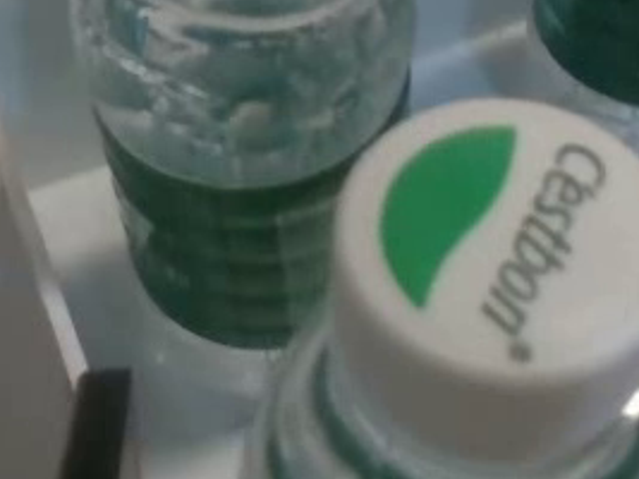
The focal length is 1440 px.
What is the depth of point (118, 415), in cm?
15.7
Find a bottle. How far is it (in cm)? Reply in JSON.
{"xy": [472, 458], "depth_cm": 14.0}
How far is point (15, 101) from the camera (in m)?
0.337
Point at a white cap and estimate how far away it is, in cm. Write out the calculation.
Location: (508, 247)
Edge pixels: (490, 459), (519, 101)
Size in the image = √((519 − 490)² + (459 − 101)²) = 359 px
Real size ≈ 3.5 cm
Depth = focal length × real size ÷ size in the image = 1440 × 3.5 ÷ 359 = 14.0 cm
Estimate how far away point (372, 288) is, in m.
0.133
